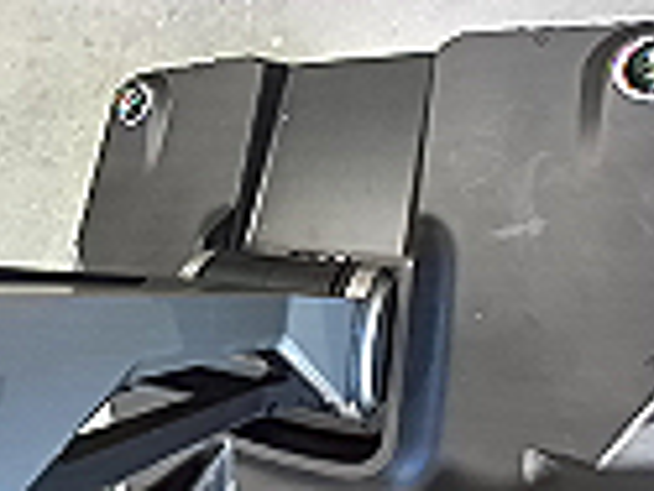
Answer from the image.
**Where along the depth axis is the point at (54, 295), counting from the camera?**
6.2 inches

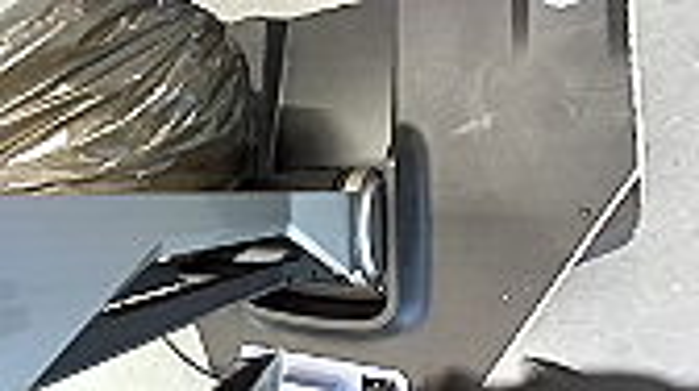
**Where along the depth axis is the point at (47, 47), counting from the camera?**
10.6 inches

